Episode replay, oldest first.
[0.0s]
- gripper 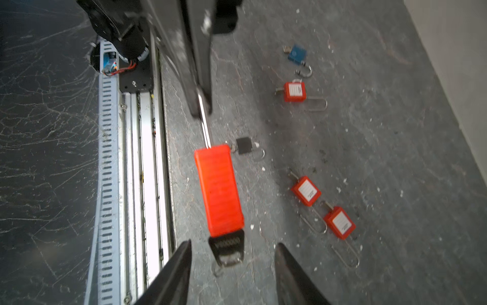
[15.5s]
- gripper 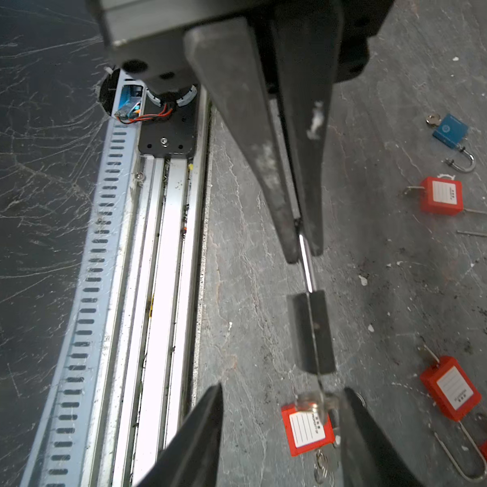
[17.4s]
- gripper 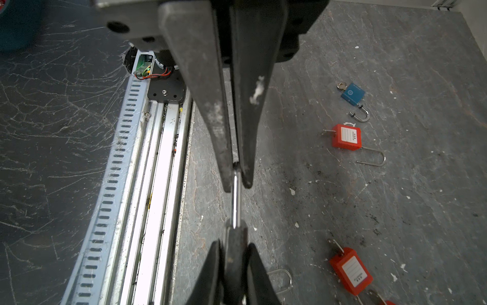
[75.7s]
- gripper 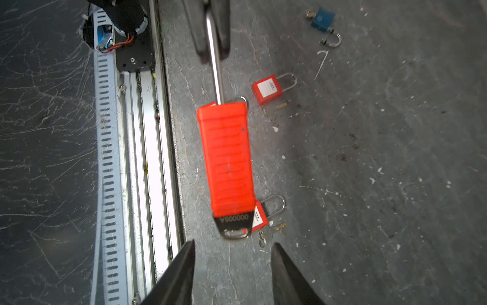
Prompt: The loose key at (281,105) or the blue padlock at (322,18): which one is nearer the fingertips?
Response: The loose key.

